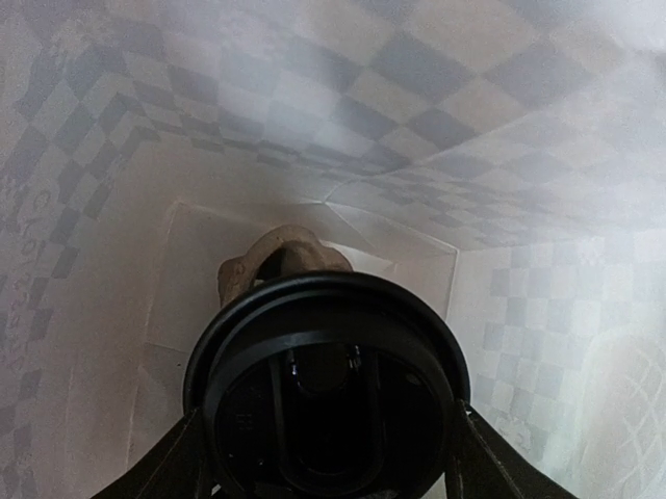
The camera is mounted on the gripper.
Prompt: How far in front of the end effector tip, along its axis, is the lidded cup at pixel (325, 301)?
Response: 1.4 cm ahead.

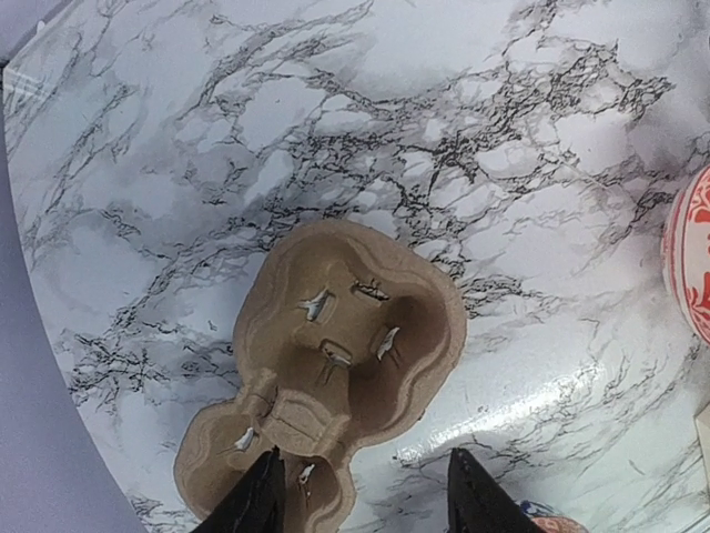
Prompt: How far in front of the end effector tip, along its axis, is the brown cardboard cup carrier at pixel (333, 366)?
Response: 10.8 cm ahead.

